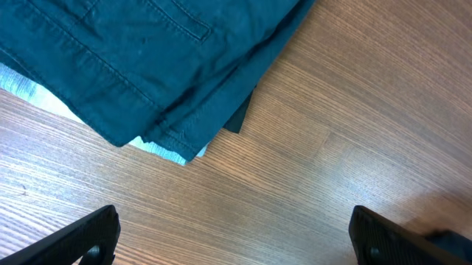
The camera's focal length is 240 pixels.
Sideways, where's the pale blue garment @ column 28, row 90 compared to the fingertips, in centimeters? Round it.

18 cm left

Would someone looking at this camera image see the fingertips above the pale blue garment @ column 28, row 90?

no

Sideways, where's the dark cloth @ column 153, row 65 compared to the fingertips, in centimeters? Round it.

6 cm left

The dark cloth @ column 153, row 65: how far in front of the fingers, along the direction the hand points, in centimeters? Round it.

approx. 9 cm

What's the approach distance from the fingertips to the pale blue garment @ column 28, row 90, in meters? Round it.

approx. 0.13 m

